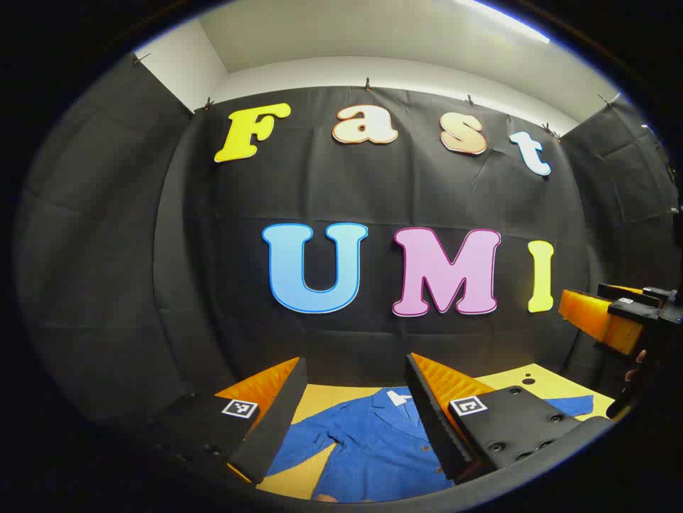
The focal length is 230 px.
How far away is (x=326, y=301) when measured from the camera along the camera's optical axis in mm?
670

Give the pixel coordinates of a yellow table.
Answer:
[541, 381]

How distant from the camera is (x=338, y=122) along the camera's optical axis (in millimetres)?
707

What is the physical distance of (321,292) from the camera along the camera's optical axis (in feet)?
2.205

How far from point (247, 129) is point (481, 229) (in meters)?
0.963

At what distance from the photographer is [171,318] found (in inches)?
24.34

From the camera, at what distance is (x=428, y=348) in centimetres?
64.9

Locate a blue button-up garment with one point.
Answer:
(371, 445)

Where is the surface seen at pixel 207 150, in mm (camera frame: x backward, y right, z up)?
(-724, -556, 496)

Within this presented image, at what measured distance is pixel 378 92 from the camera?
712 mm

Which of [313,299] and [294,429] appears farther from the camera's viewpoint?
[313,299]

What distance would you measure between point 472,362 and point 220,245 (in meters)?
0.979

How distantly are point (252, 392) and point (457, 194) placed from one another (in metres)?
0.792

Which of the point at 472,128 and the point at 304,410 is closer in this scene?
the point at 304,410

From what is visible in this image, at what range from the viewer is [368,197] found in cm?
68.4

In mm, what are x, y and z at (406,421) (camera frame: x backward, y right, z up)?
(-419, 161, -479)

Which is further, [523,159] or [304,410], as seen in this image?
[523,159]

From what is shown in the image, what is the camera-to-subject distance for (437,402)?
0.074 meters

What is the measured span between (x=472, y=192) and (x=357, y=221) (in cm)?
42.4
